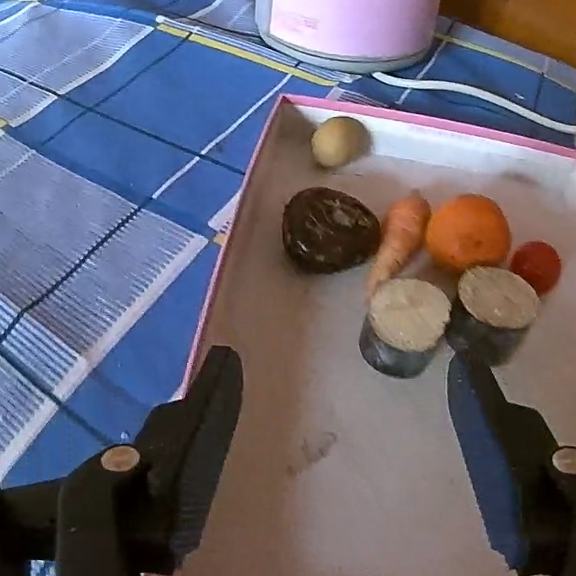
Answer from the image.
If a spotlight crossed the photo starting at the right edge, would it light the carrot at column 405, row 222 before or after lighting the centre? Before
If paper is unrolled rightward across the image from beyond both, which of the carrot or the dark cylindrical chunk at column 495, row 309 vanishes under it first? The carrot
Would taping a card over the right half of the image leave the dark cylindrical chunk mostly uncovered? No
